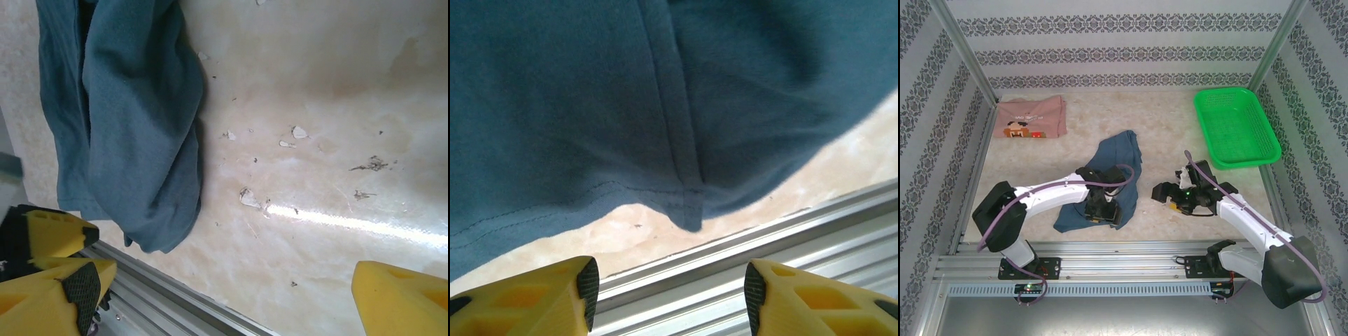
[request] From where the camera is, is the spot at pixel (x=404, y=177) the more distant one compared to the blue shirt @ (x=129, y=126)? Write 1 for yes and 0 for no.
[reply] 0
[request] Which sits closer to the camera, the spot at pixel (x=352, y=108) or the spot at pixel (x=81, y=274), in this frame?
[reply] the spot at pixel (x=81, y=274)
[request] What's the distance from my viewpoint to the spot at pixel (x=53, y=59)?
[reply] 0.296m
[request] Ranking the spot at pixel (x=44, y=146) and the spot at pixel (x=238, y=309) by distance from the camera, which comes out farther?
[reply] the spot at pixel (x=44, y=146)
